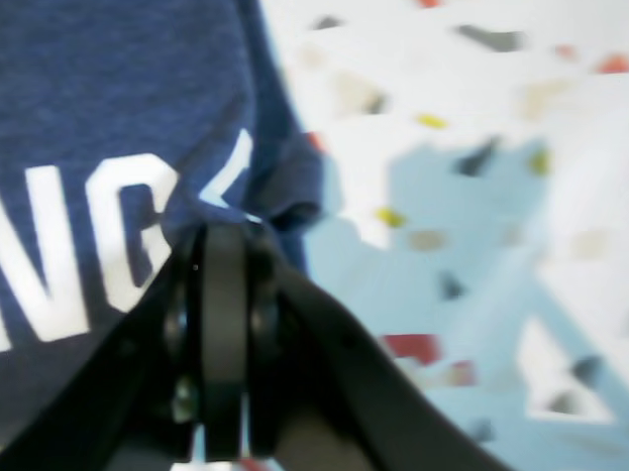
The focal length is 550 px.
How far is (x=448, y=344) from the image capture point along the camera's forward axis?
16.4 cm

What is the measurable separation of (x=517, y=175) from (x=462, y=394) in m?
0.065

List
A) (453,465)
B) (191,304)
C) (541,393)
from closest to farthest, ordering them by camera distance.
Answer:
(453,465), (191,304), (541,393)

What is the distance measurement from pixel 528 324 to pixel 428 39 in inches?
3.53

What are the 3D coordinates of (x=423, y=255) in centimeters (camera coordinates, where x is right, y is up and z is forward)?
(3.1, -0.6, 16.8)

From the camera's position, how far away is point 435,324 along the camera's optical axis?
165 millimetres

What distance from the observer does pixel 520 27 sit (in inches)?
7.04

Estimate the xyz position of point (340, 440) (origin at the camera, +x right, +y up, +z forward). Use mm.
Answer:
(3, -26, 70)

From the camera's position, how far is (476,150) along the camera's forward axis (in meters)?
0.173

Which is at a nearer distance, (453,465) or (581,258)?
(453,465)

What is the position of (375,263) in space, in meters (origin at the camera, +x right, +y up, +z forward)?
(0.017, -0.009, 0.168)

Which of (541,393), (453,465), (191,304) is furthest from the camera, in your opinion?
(541,393)

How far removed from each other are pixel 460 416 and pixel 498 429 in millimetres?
10

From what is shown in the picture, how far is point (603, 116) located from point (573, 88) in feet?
0.038

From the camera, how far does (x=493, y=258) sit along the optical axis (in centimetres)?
16.7

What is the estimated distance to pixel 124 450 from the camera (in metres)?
0.062

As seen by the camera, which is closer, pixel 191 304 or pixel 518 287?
pixel 191 304

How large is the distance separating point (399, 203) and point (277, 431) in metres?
0.096

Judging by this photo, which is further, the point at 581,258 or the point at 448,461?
the point at 581,258

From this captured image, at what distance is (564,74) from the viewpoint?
6.92 inches

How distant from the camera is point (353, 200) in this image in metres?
0.172

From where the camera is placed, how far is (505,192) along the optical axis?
170mm

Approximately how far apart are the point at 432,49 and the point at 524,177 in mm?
47
